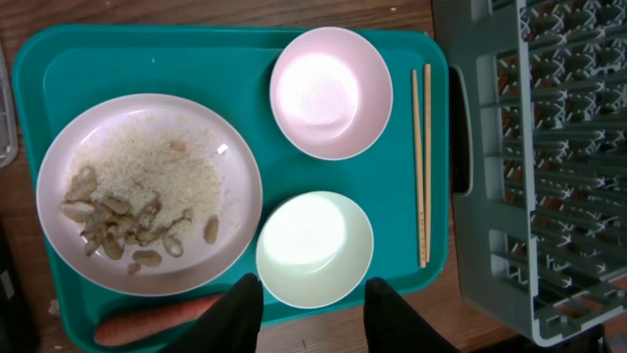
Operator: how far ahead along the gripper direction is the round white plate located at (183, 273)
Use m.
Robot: Approximately 0.169 metres
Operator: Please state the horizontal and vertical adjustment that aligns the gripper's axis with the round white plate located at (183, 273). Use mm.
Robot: 129 millimetres left / 151 millimetres down
